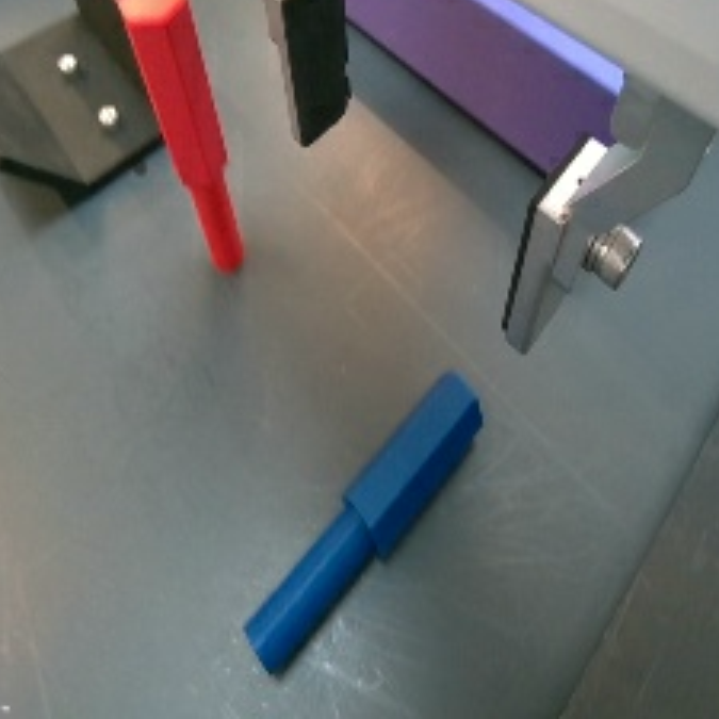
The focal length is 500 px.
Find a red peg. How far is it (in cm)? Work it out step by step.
Pixel: (154, 11)
Endpoints: (160, 130), (215, 112)
Size in the image = sqrt((215 - 160)^2 + (130 - 112)^2) = 58 px
True size ≈ 2.0 cm
Distance = focal length * true size / size in the image = 500 * 2.0 / 58 = 17.2 cm
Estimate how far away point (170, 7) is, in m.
0.158
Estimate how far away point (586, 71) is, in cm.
22.1
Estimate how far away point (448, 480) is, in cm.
19.5
